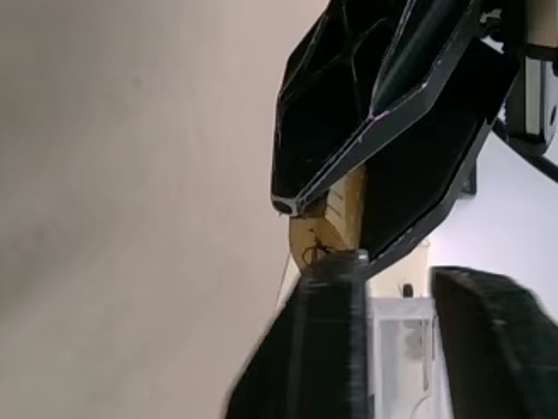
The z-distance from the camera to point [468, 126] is 0.142 metres.
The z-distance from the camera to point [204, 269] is 0.323 metres.
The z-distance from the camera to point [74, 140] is 0.242 metres.
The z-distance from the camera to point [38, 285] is 0.222 metres.
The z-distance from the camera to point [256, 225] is 0.380 metres.
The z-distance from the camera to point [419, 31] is 0.109 metres.
